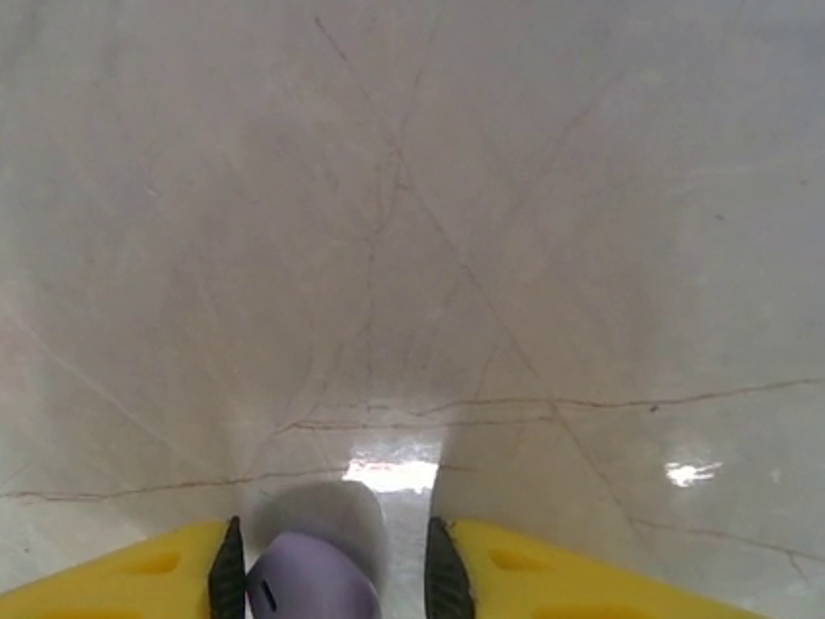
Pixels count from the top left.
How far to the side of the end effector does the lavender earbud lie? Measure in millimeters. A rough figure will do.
About 2 mm to the left.

